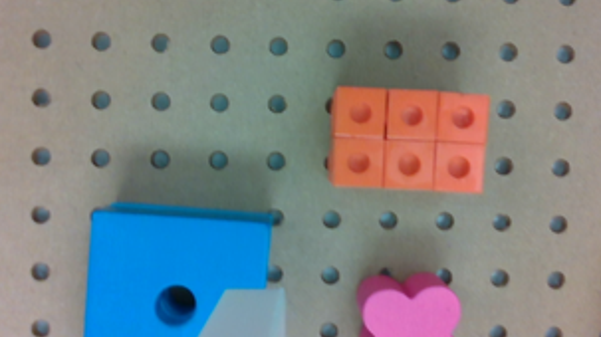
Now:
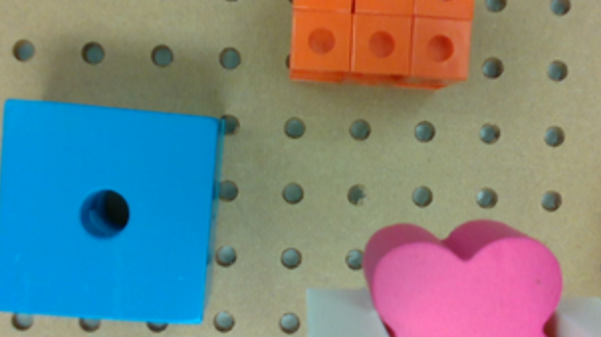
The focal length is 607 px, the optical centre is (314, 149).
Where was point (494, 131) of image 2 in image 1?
[506, 220]
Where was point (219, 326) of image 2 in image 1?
out of view
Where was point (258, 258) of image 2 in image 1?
[301, 332]
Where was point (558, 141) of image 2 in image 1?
[561, 228]
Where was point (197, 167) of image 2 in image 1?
[253, 266]
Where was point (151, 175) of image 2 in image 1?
[215, 273]
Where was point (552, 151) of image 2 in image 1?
[556, 237]
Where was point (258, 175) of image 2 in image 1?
[301, 260]
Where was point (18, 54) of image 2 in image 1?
[96, 161]
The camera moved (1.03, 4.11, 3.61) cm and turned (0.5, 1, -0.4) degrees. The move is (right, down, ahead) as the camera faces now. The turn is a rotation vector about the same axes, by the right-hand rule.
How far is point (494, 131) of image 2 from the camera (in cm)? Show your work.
Same point in image 1: (506, 220)
Lens distortion: small
With the camera's turn undone = (506, 220) rotated by (-0.5, -1, 0.4) degrees = (494, 226)
Parallax in y = 226 - 131 = 95 px
Pixels from centre = 226 - 149 = 77 px
Depth = (focal length * move down - pixels from centre * move ahead) / parallax = (607 * 4.11 - 77 * 3.61) / 95 = (2494.77 - 277.97) / 95 = 2216.8 / 95 = 23.3 cm
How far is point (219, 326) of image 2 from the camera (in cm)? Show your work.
Same point in image 1: out of view, so can't triangulate
Estimated depth: about 23.3 cm
